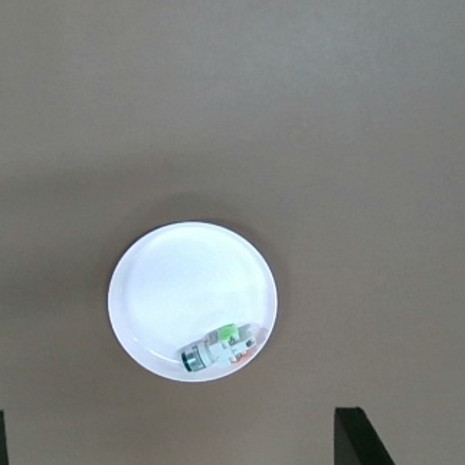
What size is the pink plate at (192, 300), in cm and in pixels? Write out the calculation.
Real size ≈ 18.5 cm
Edge pixels: (108, 302), (277, 302)
Size in the image = 277 - 108 = 169 px
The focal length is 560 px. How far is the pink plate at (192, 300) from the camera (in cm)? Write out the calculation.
Depth = focal length × real size / size in the image = 560 × 18.5 / 169 = 61.3 cm
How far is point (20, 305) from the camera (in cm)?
62.7
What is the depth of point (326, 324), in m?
0.632
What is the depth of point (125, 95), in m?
0.580
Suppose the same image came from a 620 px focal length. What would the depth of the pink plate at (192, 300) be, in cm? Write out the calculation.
Depth = focal length × real size / size in the image = 620 × 18.5 / 169 = 67.9 cm
